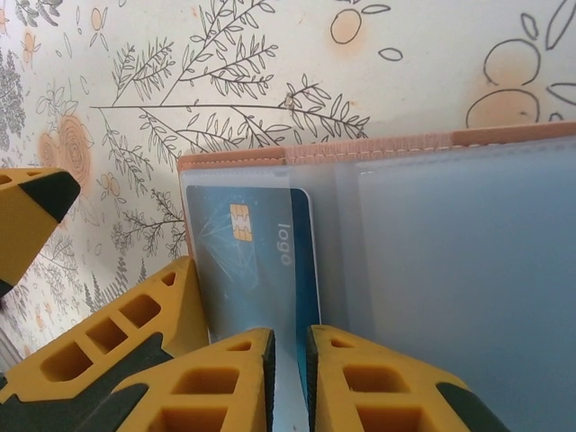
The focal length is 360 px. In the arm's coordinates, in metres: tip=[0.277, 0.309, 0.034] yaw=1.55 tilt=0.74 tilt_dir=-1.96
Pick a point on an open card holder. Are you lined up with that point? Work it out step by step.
Open card holder: at (361, 149)
Where the gripper would land if lowered vertically: (308, 333)
Offset right in the picture ≈ 0.012 m
Offset up in the picture ≈ 0.051 m
Picture right, in the arm's axes = (cos(yaw), sin(yaw)) = (cos(1.55), sin(1.55)) = (0.021, 1.000)
Picture up, in the arm's axes = (-sin(yaw), cos(yaw)) = (-1.000, 0.021)
Move = offset right · picture right + offset up · picture up = 0.012 · (0.021, 1.000) + 0.051 · (-1.000, 0.021) = (-0.051, 0.013) m
Target = tip + move = (0.277, 0.309) + (-0.051, 0.013) = (0.226, 0.322) m
Length of the move = √((-0.051)² + 0.013²) = 0.053 m
Lined up (within 0.02 m)? 0.053 ≥ 0.02, so no
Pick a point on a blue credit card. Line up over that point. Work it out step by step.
Blue credit card: at (257, 261)
Where the gripper would land if lowered vertically: (308, 333)
Offset right in the picture ≈ -0.016 m
Offset up in the picture ≈ 0.019 m
Picture right, in the arm's axes = (cos(yaw), sin(yaw)) = (cos(1.55), sin(1.55)) = (0.021, 1.000)
Picture up, in the arm's axes = (-sin(yaw), cos(yaw)) = (-1.000, 0.021)
Move = offset right · picture right + offset up · picture up = -0.016 · (0.021, 1.000) + 0.019 · (-1.000, 0.021) = (-0.019, -0.016) m
Target = tip + move = (0.277, 0.309) + (-0.019, -0.016) = (0.258, 0.293) m
Length of the move = √((-0.019)² + (-0.016)²) = 0.025 m
Lined up before the move (within 0.02 m)? 0.025 ≥ 0.02, so no
